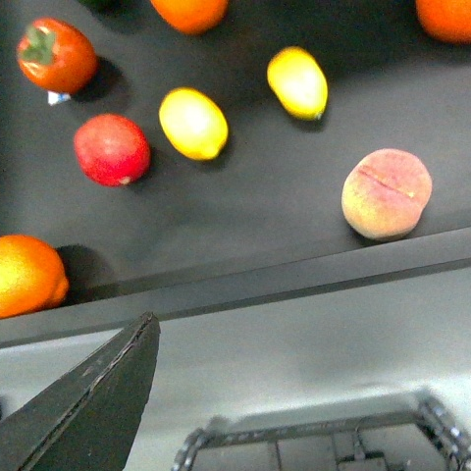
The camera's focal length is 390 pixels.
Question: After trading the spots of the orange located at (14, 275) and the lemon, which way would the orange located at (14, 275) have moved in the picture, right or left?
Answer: right

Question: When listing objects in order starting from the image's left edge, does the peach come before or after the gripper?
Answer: after

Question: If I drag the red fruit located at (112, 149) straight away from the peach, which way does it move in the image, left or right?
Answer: left

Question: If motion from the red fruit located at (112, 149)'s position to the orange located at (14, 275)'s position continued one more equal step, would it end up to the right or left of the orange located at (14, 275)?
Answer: left

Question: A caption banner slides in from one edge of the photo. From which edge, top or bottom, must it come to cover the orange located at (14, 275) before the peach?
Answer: bottom

